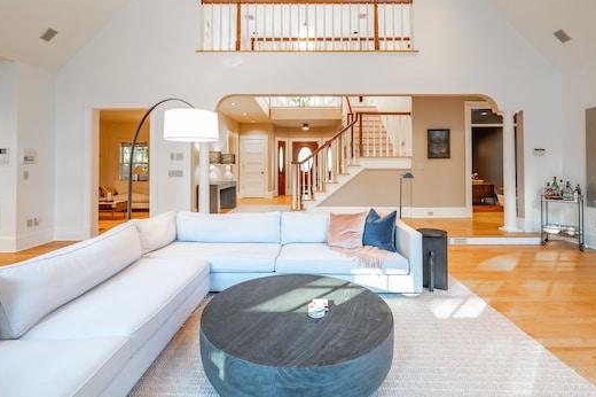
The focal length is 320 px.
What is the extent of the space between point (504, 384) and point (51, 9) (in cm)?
623

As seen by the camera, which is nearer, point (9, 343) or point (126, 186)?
point (9, 343)

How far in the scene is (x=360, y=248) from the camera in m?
3.30

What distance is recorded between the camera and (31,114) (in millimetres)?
4788

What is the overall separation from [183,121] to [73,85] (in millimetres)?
3601

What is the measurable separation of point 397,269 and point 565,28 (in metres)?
4.56

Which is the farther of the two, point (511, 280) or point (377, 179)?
point (377, 179)

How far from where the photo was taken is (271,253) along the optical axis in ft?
10.4

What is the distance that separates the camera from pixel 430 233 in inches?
129

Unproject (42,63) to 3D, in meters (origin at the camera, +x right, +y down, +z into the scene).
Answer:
(-3.98, -2.11, 4.85)

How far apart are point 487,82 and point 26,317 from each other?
254 inches

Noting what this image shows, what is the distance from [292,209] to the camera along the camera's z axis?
682 centimetres

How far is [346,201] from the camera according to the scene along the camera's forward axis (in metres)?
7.18

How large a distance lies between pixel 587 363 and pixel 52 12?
21.9 feet

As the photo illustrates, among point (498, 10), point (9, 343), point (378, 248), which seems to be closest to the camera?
point (9, 343)

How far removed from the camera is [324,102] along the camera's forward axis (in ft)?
30.6

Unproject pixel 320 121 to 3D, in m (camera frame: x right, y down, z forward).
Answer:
(0.69, -2.41, 9.74)

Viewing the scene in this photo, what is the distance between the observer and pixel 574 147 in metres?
5.16

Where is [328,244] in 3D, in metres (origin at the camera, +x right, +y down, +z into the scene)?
(0.32, 0.48, 3.42)

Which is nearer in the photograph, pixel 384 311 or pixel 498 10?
pixel 384 311

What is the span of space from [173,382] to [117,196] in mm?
7308

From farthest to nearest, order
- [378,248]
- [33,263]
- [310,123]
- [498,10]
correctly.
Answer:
[310,123]
[498,10]
[378,248]
[33,263]

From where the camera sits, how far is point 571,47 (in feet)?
15.5
